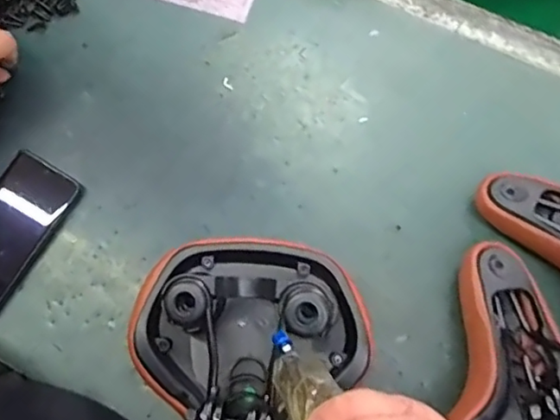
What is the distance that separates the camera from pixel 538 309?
1.585 feet

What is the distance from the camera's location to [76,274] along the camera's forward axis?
0.51m

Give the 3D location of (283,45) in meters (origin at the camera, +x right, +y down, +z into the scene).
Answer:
(0.003, -0.175, 0.581)

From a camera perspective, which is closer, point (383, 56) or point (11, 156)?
point (11, 156)

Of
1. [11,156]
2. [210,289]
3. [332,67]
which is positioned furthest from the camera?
[332,67]

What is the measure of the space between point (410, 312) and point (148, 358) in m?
0.24

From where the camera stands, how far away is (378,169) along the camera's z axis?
0.56 m

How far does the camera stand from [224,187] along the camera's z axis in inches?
21.16

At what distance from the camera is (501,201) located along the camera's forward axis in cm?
51.0

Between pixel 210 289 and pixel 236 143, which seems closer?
pixel 210 289

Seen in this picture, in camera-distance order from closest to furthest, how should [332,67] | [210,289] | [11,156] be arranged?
[210,289], [11,156], [332,67]

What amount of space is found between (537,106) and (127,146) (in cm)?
42.4

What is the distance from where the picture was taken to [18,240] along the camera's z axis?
0.51 metres

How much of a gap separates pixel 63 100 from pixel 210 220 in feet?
0.66

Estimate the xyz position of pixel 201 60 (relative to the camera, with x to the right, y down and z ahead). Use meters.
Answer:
(-0.083, -0.158, 0.574)

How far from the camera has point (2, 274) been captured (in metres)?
0.50

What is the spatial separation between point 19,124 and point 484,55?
48.9 cm

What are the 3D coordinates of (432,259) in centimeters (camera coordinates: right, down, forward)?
(13.9, 4.5, 53.8)

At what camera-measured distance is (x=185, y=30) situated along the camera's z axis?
580 mm

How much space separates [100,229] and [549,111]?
0.47 meters

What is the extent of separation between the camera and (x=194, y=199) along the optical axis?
53.2cm

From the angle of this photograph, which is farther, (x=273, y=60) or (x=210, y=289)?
(x=273, y=60)

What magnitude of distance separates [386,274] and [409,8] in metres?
0.29
